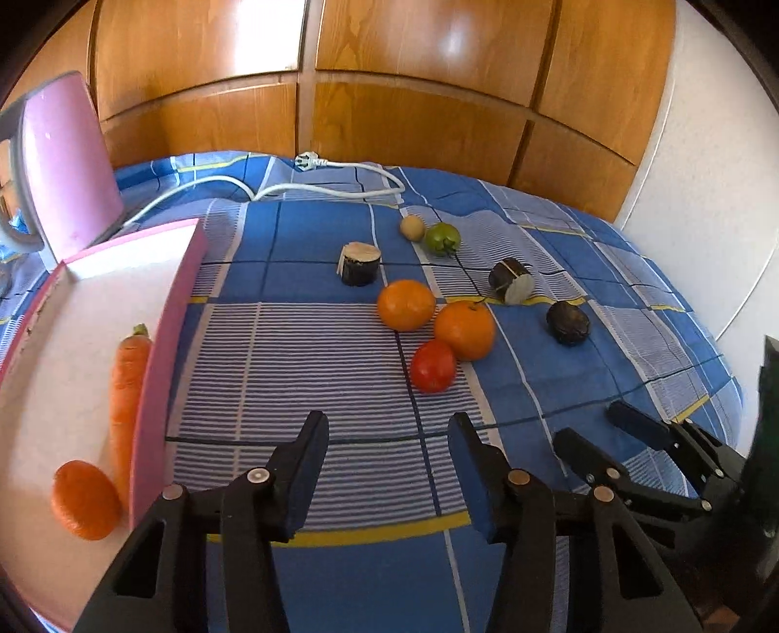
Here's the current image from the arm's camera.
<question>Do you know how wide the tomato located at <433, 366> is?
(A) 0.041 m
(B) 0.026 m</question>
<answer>(B) 0.026 m</answer>
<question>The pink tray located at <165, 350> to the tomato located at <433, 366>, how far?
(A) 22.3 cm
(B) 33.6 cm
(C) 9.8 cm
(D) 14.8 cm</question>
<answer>(D) 14.8 cm</answer>
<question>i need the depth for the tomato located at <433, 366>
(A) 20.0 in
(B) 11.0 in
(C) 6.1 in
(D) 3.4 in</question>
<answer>(C) 6.1 in</answer>
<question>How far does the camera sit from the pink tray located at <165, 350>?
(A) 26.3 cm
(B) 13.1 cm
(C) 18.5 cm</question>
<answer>(B) 13.1 cm</answer>
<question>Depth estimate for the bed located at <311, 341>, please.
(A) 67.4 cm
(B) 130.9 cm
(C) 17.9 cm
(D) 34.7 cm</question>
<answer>(C) 17.9 cm</answer>
